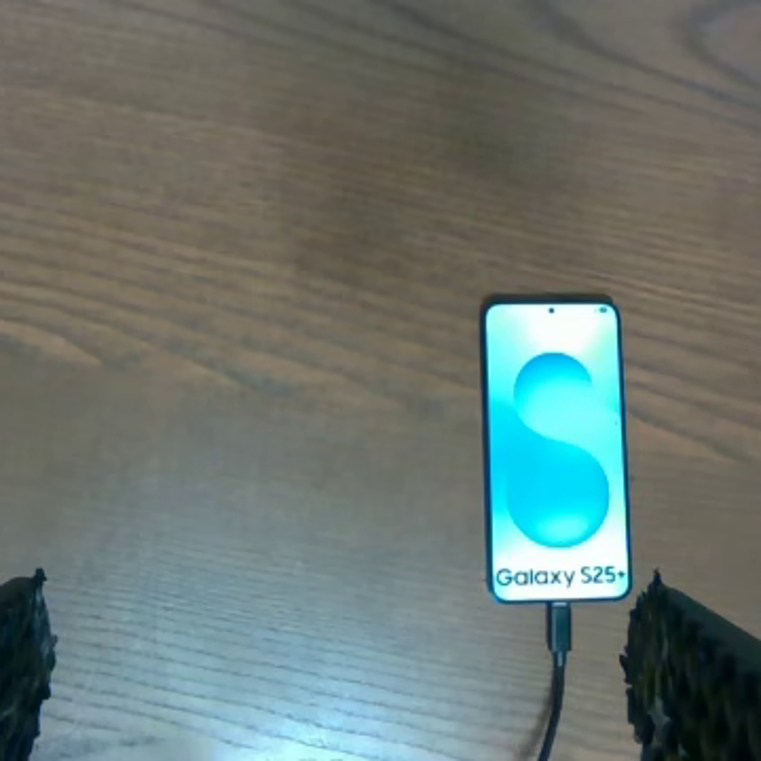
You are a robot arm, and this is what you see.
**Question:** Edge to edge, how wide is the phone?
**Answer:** Roughly 7.5 centimetres.

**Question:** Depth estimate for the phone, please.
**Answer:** Roughly 36.0 centimetres.

